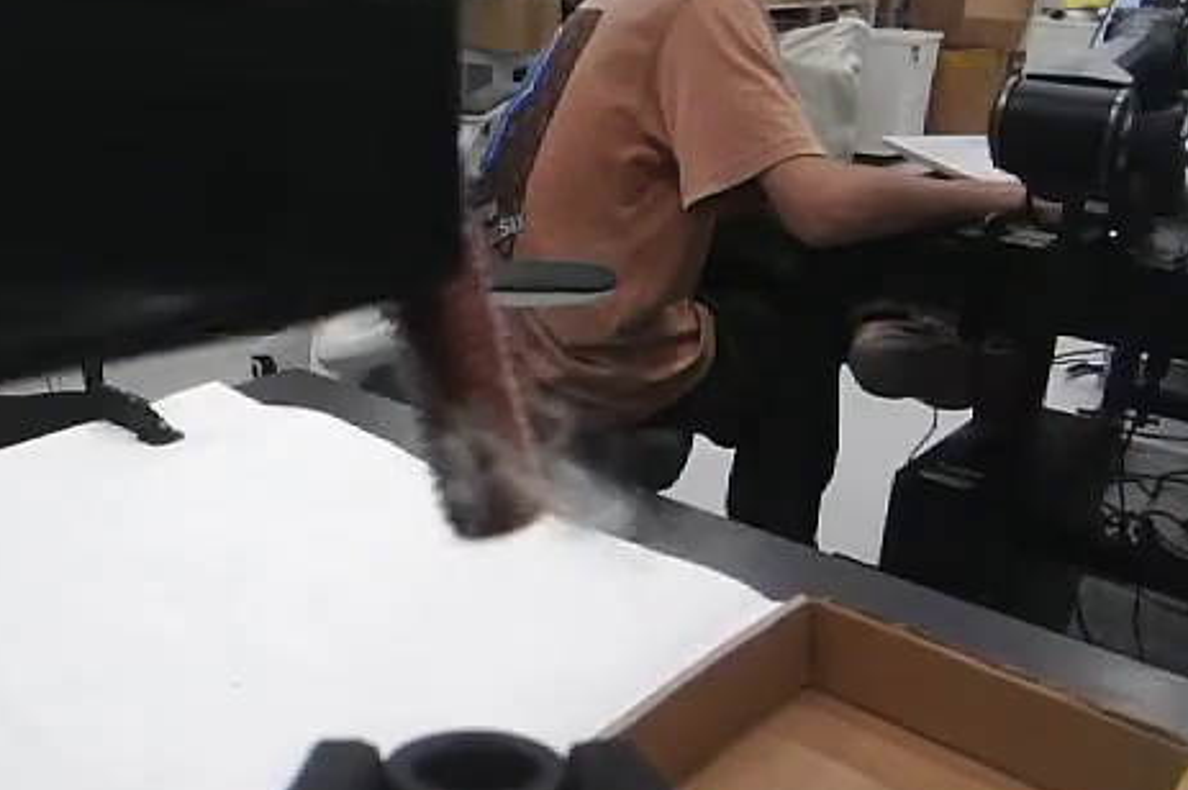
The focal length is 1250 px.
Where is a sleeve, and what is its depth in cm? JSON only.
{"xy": [732, 111], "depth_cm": 134.7}
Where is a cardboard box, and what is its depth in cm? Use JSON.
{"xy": [845, 752], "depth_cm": 48.5}
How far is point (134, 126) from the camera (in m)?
0.09
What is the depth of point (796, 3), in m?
4.83
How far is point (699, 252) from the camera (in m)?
1.54
